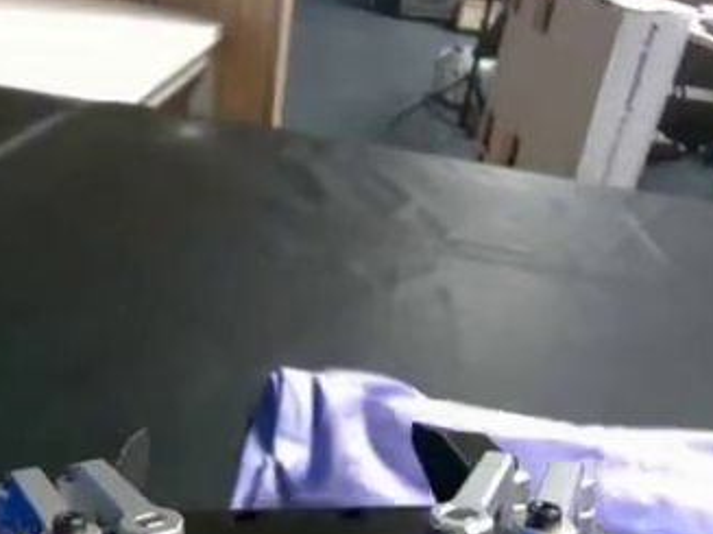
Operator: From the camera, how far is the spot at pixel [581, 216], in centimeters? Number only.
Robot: 62.8
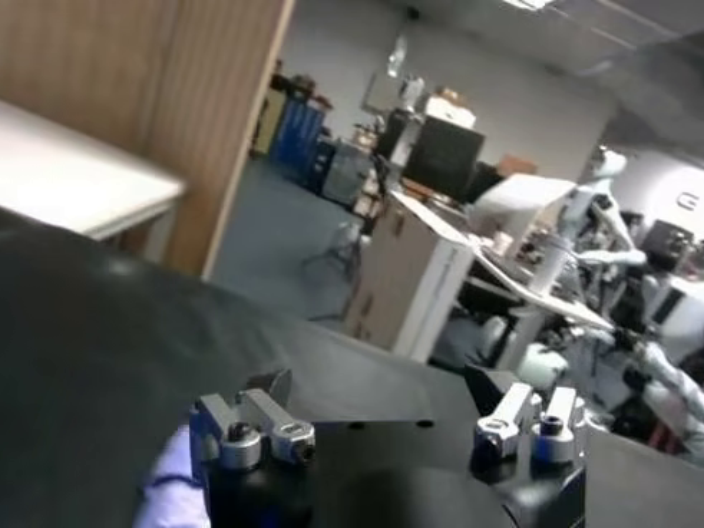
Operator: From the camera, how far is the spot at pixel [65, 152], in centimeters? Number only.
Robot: 96.4
